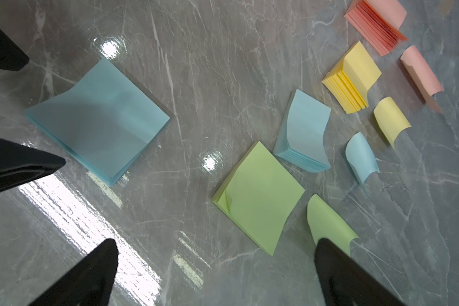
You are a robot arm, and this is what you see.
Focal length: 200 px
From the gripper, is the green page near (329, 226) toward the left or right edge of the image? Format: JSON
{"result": "right"}
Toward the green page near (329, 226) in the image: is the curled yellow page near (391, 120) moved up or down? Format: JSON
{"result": "down"}
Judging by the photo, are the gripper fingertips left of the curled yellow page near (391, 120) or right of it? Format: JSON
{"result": "left"}
